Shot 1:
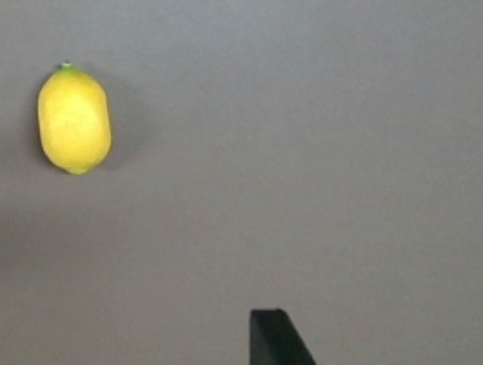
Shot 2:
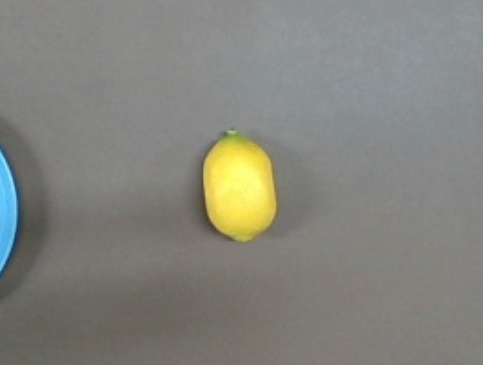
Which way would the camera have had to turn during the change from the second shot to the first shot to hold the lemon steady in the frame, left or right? left
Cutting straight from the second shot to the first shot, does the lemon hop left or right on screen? left
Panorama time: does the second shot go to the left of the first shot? yes
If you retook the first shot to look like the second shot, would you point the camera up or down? up
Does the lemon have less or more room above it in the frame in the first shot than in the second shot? less
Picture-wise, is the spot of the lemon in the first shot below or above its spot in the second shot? above
